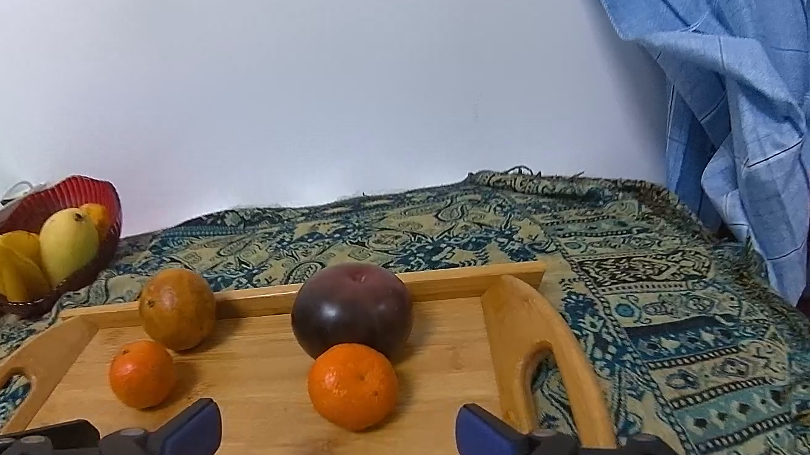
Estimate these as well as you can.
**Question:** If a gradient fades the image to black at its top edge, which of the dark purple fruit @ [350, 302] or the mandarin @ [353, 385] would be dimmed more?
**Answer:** the dark purple fruit

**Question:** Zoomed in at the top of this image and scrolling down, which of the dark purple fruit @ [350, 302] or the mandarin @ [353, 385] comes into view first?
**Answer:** the dark purple fruit

